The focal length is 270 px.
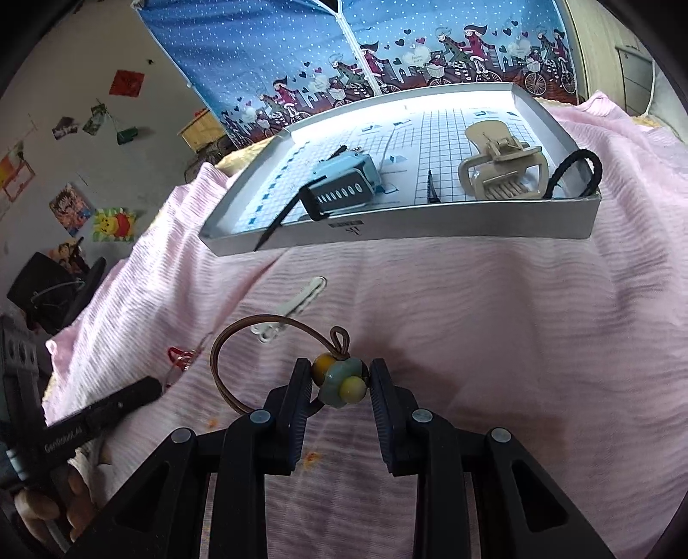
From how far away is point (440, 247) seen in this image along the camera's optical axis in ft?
0.483

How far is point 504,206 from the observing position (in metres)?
0.115

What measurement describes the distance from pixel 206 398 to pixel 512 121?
36.6cm

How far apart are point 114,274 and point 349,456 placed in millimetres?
527

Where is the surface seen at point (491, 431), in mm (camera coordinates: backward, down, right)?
(-66, 42, 48)

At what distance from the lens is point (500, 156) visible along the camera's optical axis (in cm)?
11.4

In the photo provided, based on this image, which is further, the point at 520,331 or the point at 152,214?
the point at 152,214

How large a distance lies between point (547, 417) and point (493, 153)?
0.458ft

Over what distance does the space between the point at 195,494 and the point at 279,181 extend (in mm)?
320

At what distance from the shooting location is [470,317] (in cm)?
11.5

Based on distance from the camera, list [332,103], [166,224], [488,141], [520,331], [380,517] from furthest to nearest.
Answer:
[332,103] → [166,224] → [488,141] → [520,331] → [380,517]

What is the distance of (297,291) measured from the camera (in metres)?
0.178

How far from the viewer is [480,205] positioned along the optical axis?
12.1 cm

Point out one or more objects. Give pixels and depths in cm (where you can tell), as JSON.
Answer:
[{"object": "white clip", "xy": [292, 308], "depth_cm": 17.0}, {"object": "tray", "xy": [430, 224], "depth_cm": 14.6}, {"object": "beaded hair tie", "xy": [341, 380]}]

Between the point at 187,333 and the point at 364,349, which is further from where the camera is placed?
the point at 187,333

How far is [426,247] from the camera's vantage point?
15.3 centimetres

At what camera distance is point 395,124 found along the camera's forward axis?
10.60 inches

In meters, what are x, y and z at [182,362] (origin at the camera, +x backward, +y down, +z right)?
(-0.184, 0.052, -0.129)
